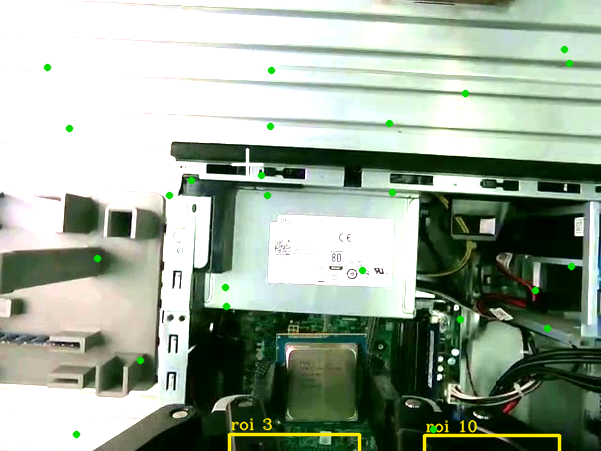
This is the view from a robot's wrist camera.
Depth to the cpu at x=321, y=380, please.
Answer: ~14.8 centimetres
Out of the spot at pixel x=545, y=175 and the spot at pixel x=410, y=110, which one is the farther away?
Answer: the spot at pixel x=410, y=110
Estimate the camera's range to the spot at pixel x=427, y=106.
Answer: ~39.7 centimetres
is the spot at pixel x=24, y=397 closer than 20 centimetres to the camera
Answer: nope
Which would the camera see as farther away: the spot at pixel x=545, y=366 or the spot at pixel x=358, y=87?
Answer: the spot at pixel x=358, y=87
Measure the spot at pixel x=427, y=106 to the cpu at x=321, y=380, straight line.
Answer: ~34.0 centimetres
